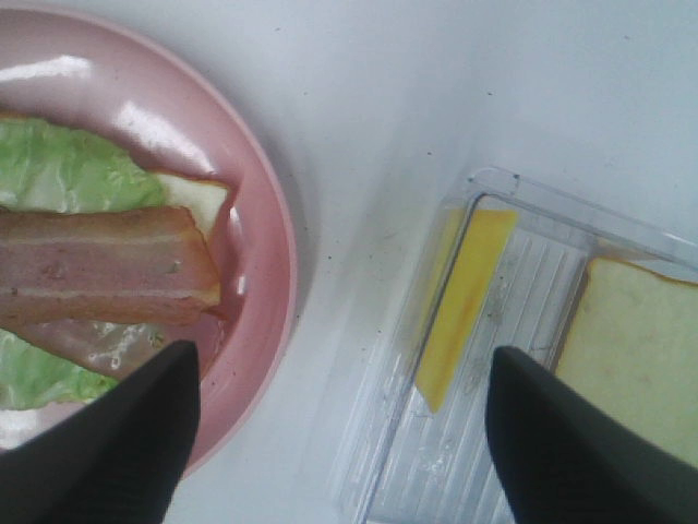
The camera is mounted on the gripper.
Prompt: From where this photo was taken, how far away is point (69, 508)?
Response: 65 millimeters

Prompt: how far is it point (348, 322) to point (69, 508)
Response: 215 millimeters

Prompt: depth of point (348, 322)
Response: 277 millimeters

